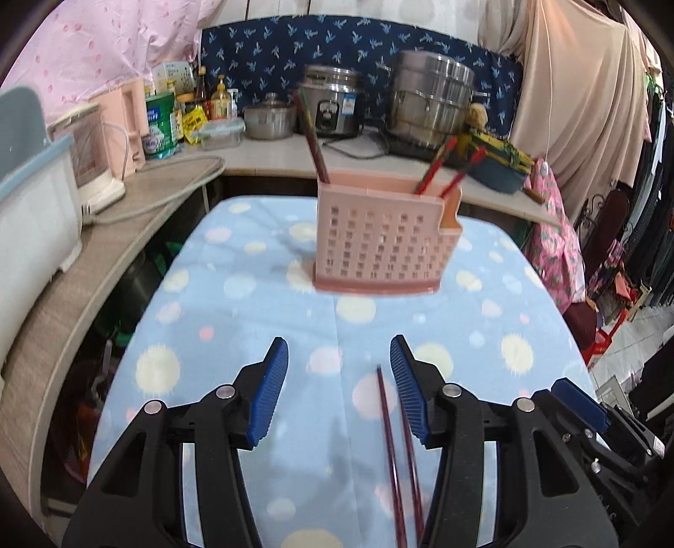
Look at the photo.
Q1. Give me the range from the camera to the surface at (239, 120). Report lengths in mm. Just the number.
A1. 704

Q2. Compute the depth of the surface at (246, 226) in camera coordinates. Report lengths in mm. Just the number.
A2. 438

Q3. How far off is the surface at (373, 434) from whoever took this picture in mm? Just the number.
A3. 211

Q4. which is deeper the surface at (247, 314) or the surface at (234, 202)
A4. surface at (234, 202)

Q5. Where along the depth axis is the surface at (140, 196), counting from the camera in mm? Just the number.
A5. 378

